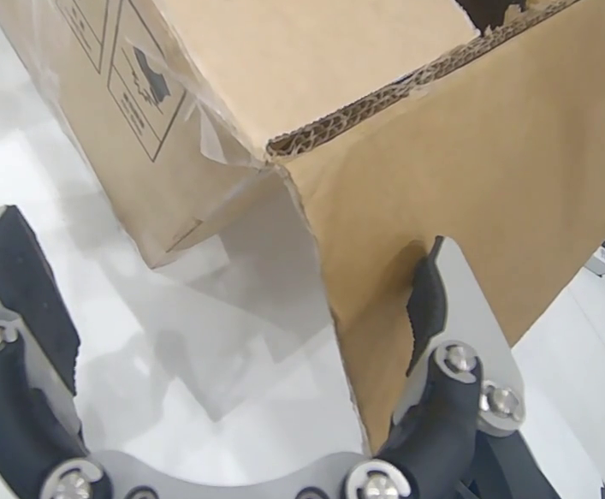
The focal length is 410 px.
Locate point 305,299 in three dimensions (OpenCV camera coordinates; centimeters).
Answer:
(0.1, 3.4, 28.2)

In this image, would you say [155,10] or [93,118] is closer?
[155,10]

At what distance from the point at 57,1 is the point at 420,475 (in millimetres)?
178

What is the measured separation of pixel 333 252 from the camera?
106mm

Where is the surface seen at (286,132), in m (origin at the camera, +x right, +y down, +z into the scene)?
(-0.004, -0.029, 0.102)

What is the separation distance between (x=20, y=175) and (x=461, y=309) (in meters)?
0.228

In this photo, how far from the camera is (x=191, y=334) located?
0.239m

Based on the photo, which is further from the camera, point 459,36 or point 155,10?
point 459,36

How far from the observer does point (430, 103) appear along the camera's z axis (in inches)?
4.83

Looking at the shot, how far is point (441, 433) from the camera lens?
0.077 m

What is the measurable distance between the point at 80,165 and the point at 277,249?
0.138m

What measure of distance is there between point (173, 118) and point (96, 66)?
0.052m

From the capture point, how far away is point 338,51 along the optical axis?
0.381 ft

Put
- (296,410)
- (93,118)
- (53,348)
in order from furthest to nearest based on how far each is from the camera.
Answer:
1. (296,410)
2. (93,118)
3. (53,348)

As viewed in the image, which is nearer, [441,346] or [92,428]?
[441,346]

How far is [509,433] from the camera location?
0.088 meters

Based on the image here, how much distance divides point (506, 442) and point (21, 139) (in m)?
0.257

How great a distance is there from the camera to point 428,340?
0.319ft

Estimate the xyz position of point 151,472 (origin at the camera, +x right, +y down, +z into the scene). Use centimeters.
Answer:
(-2.3, 3.4, 6.1)

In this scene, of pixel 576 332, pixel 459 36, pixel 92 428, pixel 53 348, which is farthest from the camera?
pixel 576 332

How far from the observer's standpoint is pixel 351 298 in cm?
11.9

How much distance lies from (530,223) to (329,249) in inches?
4.56

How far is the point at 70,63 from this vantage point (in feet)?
0.505
